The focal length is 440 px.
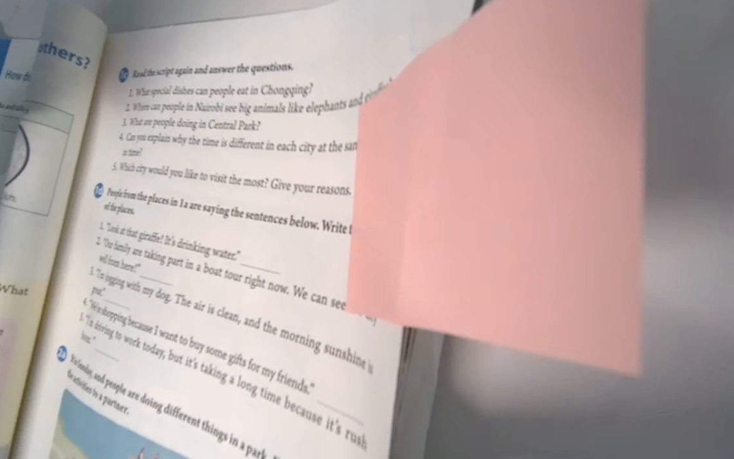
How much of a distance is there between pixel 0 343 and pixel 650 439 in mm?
209

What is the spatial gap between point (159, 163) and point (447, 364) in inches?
4.77

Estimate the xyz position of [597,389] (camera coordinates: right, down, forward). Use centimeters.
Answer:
(4.8, 3.1, 9.0)

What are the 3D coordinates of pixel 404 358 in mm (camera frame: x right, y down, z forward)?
(9, 29, 105)

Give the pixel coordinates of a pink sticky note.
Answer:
[505,171]

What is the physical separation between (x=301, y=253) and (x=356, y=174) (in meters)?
0.03

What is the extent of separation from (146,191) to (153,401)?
69 mm

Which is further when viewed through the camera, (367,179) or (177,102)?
(177,102)

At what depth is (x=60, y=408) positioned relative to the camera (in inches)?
6.43

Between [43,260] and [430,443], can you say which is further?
[43,260]

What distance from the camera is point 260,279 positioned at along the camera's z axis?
0.13 meters

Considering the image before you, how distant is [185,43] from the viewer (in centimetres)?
16.5

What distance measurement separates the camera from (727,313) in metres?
0.08

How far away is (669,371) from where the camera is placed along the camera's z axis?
0.09 meters

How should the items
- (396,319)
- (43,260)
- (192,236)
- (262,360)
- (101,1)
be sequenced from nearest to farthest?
(396,319)
(262,360)
(192,236)
(43,260)
(101,1)

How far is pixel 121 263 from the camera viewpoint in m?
0.16

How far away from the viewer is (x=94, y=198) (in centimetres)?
17.4

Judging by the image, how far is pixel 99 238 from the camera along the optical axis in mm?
168
